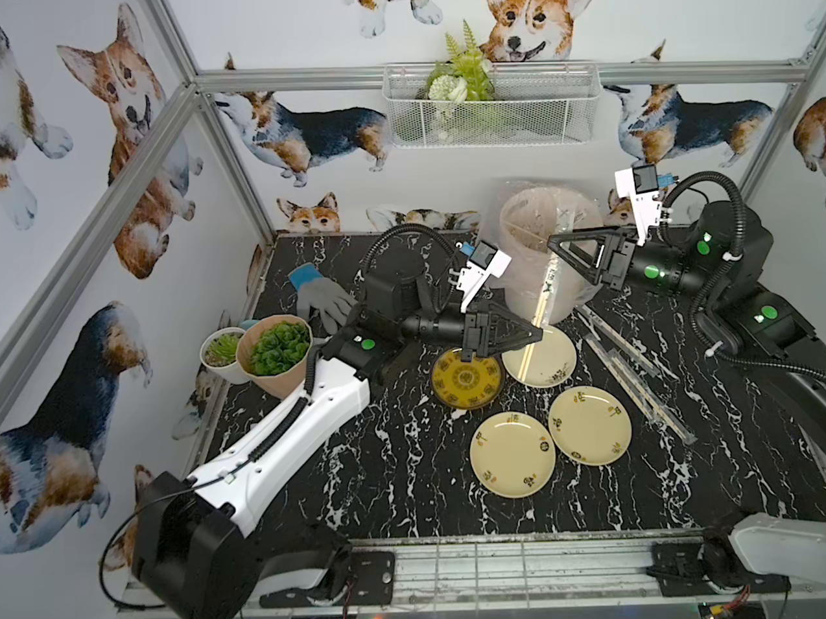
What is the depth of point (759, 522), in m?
0.636
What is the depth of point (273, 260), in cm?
120.5
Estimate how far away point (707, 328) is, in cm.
51.2
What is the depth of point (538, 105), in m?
0.866
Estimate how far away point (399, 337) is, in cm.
58.6
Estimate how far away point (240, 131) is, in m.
1.044
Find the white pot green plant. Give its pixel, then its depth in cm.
(218, 347), 90.9 cm
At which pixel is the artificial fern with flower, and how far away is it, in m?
(462, 95), 0.830 m
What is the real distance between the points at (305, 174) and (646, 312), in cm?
85.4
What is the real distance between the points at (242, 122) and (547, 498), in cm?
96.8
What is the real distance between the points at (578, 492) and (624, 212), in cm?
71.2
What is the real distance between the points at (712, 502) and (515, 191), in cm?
66.7
